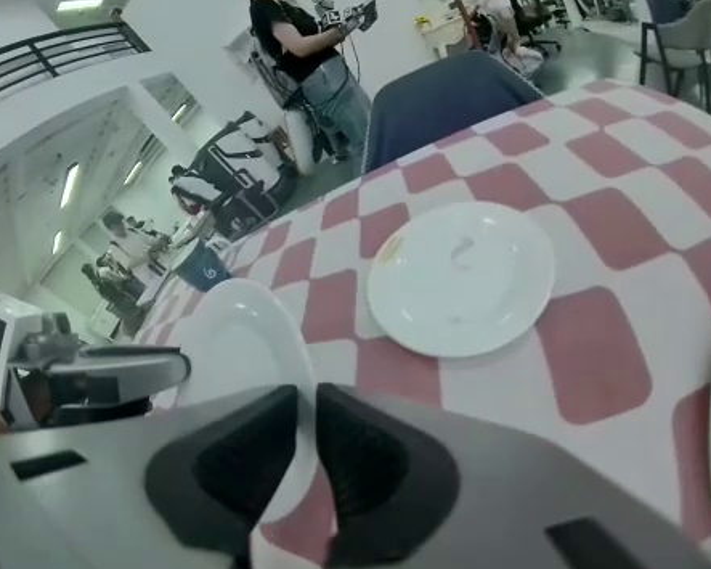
larger camera distance the spot at <310, 259> or the spot at <369, 283>:
The spot at <310, 259>.
the spot at <403, 52> depth value:
218.9 cm.
the spot at <402, 171> camera depth:
34.7 cm.
depth reading for the spot at <506, 330>:
15.3 cm.
measured depth of the spot at <159, 113>:
191.0 cm.
range to the spot at <361, 294>:
24.4 cm.
measured distance the spot at <361, 294> to the spot at <402, 171>:
21.7 cm.
